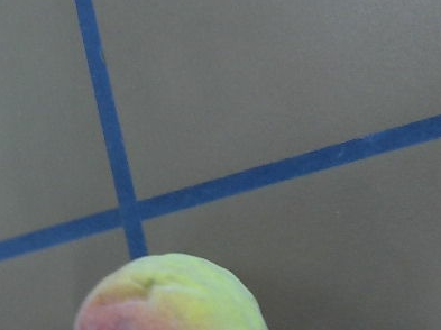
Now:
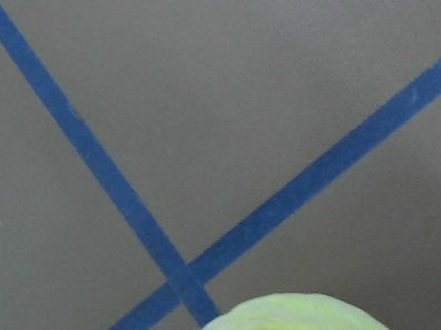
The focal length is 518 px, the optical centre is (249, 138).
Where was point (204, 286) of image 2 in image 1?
[142, 222]
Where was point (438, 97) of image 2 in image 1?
[357, 161]
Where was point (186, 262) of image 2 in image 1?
[137, 199]
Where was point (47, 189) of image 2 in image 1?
[61, 104]
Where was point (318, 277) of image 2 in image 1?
[220, 248]
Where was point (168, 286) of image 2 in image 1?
[118, 211]
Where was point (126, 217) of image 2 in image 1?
[108, 149]
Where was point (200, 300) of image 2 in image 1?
[135, 230]
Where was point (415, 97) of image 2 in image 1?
[341, 154]
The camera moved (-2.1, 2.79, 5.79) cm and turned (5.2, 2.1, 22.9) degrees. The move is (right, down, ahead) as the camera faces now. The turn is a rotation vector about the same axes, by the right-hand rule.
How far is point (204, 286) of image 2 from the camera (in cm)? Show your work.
Same point in image 1: (142, 222)
Lens distortion: small
Without the rotation = (142, 222) rotated by (-5.2, -2.1, -22.9) degrees = (172, 311)
Disparity in x = 172 - 204 = -32 px
Pixels from centre = 172 - 249 = -77 px
Depth = (focal length · move right - pixels from centre · move ahead) / disparity = (518 · (-2.1) - (-77) · 5.79) / (-32) = (-1087.8 - (-445.83)) / (-32) = -641.97 / (-32) = 20.1 cm
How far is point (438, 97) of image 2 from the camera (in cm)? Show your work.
Same point in image 1: (357, 161)
Lens distortion: small
Without the rotation = (357, 161) rotated by (-5.2, -2.1, -22.9) degrees = (348, 167)
Disparity in x = 348 - 438 = -90 px
Pixels from centre = 348 - 249 = 99 px
Depth = (focal length · move right - pixels from centre · move ahead) / disparity = (518 · (-2.1) - 99 · 5.79) / (-90) = (-1087.8 - 573.21) / (-90) = -1661.01 / (-90) = 18.5 cm
